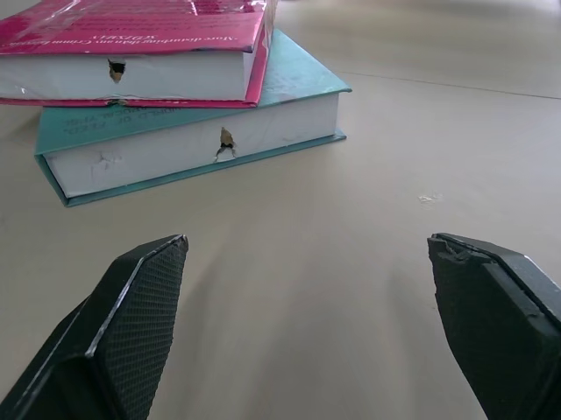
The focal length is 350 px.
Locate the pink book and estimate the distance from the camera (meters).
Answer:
(132, 49), 0.169 meters

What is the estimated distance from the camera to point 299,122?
20.6 centimetres

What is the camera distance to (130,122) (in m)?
0.179

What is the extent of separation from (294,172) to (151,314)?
14.4cm

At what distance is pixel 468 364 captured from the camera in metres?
0.076

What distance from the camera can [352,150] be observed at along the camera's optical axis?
0.222m

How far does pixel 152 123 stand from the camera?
17.6 cm

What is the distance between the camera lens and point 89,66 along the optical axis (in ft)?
0.571

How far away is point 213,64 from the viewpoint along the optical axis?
17.1 cm

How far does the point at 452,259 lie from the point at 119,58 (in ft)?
0.564

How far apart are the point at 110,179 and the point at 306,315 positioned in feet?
0.419

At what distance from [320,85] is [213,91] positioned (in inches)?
2.45

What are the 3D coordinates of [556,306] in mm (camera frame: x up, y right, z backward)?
(-17, 50, -60)

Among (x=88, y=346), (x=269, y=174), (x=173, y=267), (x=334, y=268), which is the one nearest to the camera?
(x=88, y=346)

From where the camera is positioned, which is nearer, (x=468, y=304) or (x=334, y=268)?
(x=468, y=304)

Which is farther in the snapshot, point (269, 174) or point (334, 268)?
point (269, 174)

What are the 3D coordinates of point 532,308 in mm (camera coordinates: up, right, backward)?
(-18, 46, -61)

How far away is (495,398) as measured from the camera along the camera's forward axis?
6.8 centimetres
